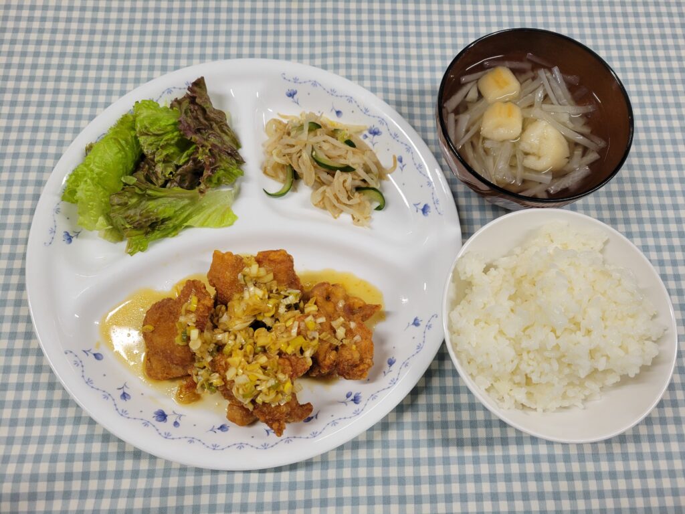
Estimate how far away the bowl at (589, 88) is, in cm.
32.1
